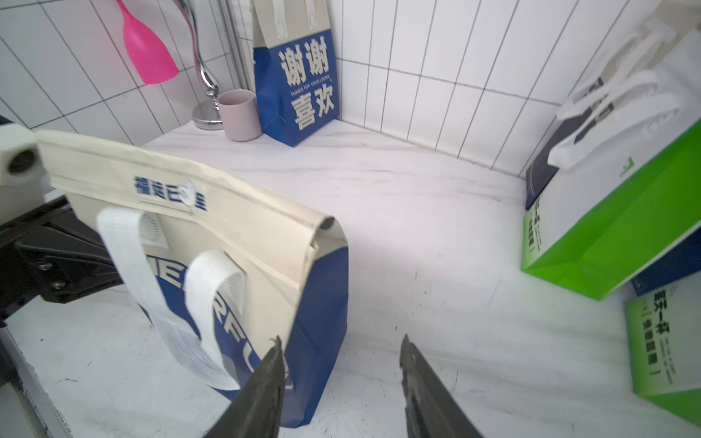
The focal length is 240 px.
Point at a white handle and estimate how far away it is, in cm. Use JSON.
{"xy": [120, 222], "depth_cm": 14.6}
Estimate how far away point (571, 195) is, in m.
0.322
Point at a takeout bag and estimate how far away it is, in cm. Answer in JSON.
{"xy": [298, 90], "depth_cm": 55.2}
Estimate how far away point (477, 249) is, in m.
0.409
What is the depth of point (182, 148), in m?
0.591
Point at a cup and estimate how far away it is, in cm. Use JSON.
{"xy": [237, 102], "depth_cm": 62.6}
